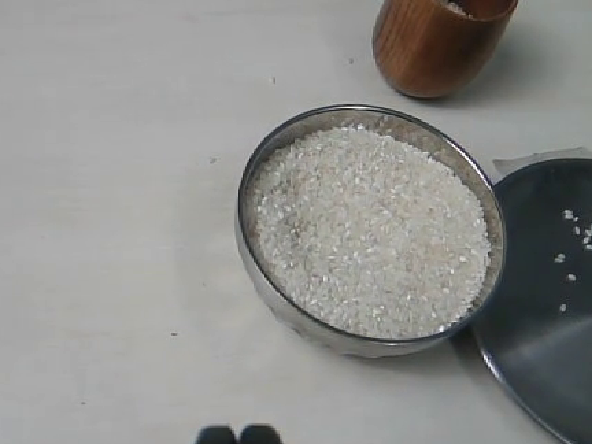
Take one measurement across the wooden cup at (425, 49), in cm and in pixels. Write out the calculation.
Actual size ~ 7.3 cm
Edges: (373, 49), (494, 49)
Apparent size = 494 - 373 = 121 px
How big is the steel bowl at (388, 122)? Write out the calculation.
Actual size ~ 14.0 cm
Edges: (236, 231), (504, 231)
Apparent size = 504 - 236 = 268 px
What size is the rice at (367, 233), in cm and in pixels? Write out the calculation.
Actual size ~ 12.8 cm
Edges: (254, 177), (480, 290)
Apparent size = sqrt((480 - 254)**2 + (290 - 177)**2) = 253 px
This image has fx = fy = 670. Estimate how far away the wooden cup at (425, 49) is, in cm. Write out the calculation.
Depth = focal length * actual size / apparent size = 670 * 7.3 / 121 = 40.4 cm
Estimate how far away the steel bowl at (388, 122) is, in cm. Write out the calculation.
Depth = focal length * actual size / apparent size = 670 * 14.0 / 268 = 35.0 cm
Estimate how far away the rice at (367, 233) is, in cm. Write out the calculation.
Depth = focal length * actual size / apparent size = 670 * 12.8 / 253 = 33.9 cm
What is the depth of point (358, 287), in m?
0.331
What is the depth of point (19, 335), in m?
0.355
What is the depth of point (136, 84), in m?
0.435
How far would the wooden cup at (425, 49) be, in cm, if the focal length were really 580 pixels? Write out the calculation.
Depth = focal length * actual size / apparent size = 580 * 7.3 / 121 = 35.0 cm
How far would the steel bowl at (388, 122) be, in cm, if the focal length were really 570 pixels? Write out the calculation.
Depth = focal length * actual size / apparent size = 570 * 14.0 / 268 = 29.8 cm
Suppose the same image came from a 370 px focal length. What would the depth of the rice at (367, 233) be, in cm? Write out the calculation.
Depth = focal length * actual size / apparent size = 370 * 12.8 / 253 = 18.7 cm
